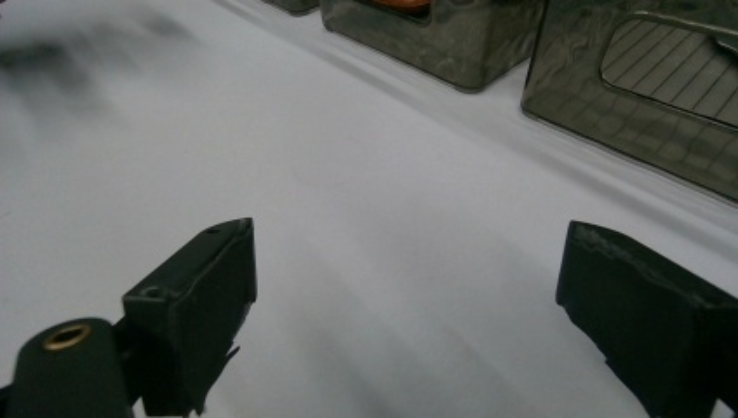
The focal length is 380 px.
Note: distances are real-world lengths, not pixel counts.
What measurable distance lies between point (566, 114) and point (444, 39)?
79 mm

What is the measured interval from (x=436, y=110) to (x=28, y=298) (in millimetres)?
208

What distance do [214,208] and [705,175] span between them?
0.214 meters

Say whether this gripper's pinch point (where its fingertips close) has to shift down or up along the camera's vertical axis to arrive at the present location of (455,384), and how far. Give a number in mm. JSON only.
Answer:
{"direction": "down", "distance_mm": 48}

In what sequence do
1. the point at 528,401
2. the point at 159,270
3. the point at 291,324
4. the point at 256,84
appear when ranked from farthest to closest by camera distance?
the point at 256,84, the point at 291,324, the point at 528,401, the point at 159,270

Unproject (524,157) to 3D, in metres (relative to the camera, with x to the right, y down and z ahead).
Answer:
(0.075, -0.024, 0.181)

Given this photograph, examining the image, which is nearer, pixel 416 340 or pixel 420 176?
pixel 416 340

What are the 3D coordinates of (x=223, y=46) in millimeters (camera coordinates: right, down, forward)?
(-113, -126, 293)

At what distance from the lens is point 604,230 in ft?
0.277

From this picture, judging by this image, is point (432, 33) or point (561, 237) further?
point (432, 33)

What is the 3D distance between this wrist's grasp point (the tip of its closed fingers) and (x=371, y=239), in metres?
0.046

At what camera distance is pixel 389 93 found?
22.9cm

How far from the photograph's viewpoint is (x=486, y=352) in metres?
0.123

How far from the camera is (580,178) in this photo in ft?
0.552

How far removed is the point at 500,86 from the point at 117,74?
27.0cm

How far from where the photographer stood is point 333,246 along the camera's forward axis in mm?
157

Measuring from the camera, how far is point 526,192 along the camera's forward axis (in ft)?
0.545

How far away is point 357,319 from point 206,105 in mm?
178

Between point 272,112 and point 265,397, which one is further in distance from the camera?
point 272,112

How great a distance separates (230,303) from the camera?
7.7 centimetres

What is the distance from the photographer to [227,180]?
0.190 meters

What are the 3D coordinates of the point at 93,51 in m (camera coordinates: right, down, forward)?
(-0.224, -0.128, 0.305)

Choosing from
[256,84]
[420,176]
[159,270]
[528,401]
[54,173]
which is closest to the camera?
[159,270]

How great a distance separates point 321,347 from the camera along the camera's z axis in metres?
0.129

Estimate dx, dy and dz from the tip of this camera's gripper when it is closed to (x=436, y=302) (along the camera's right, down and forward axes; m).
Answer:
(0.015, 0.027, 0.024)

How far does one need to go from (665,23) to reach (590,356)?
0.125 meters

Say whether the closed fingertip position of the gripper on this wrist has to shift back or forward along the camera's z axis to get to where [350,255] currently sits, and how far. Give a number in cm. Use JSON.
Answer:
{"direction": "forward", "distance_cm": 4.1}
